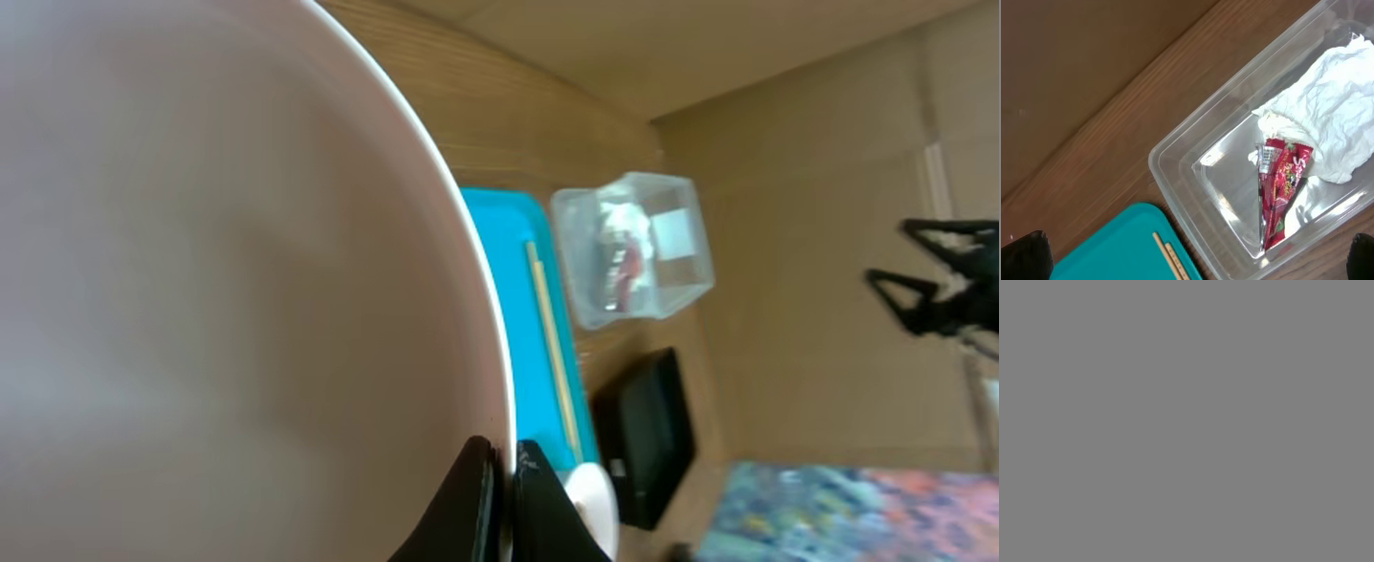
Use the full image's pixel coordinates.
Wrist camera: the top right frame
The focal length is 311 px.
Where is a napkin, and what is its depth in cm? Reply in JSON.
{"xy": [1344, 112], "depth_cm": 37.0}
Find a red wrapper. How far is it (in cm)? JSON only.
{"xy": [1279, 189], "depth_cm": 36.0}
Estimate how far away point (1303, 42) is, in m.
0.378
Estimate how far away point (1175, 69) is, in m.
0.515
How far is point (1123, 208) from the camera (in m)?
0.503
